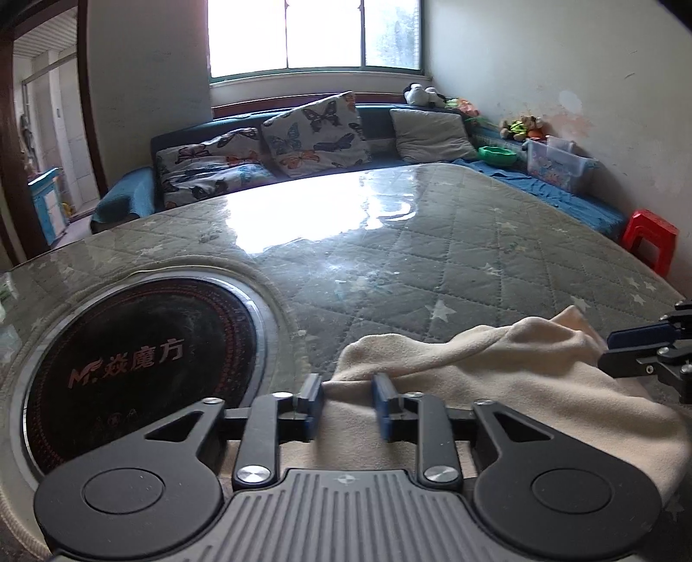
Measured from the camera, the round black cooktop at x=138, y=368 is 7.8 inches away.
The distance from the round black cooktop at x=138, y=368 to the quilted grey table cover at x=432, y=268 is 10.2 inches.
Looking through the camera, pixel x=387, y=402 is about 4.4 inches away.
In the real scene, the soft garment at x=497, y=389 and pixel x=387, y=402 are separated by 2.8 inches, point to point.
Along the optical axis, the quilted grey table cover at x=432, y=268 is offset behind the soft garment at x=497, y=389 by 5.4 inches.
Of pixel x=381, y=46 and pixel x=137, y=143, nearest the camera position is pixel x=137, y=143.
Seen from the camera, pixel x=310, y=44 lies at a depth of 81.1 inches.
